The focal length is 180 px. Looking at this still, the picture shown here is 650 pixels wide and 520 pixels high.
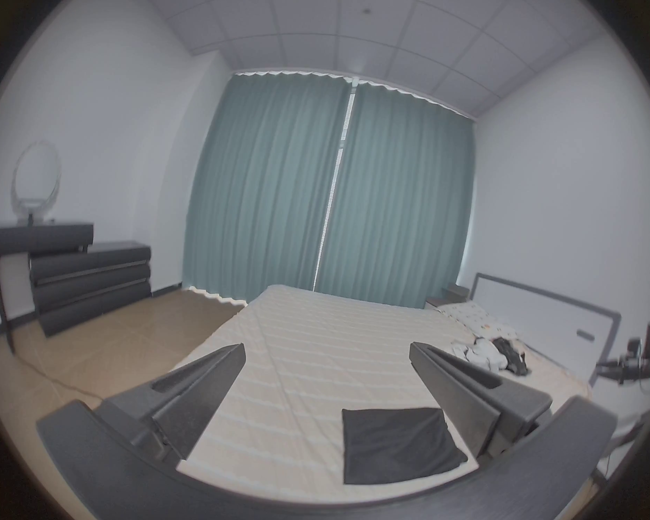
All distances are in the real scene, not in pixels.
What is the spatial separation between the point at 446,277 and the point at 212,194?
2.728m

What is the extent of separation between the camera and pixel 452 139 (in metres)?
1.581

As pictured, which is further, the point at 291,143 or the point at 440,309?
the point at 291,143

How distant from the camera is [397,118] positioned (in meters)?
1.606

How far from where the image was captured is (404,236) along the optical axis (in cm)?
177.5

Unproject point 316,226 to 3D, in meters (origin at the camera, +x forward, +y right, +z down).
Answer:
(1.816, -0.091, -0.341)

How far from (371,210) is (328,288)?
933 mm

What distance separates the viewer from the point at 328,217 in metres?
1.808

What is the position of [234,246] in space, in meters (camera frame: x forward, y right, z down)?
(1.782, -0.953, -0.140)

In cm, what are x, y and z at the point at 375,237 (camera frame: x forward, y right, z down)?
(182.4, 52.0, -23.6)

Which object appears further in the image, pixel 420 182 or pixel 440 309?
pixel 420 182

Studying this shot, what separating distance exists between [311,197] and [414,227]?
3.631 feet

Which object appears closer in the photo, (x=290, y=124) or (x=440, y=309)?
(x=440, y=309)

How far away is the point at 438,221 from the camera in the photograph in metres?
1.718

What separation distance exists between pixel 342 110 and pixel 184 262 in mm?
2522

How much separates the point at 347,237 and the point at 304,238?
440mm

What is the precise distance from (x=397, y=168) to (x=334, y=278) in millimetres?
1344

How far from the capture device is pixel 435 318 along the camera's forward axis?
1043mm

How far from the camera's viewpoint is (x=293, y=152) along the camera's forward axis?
168.2cm

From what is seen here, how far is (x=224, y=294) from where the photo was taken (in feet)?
6.222

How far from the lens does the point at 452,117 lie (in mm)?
1539
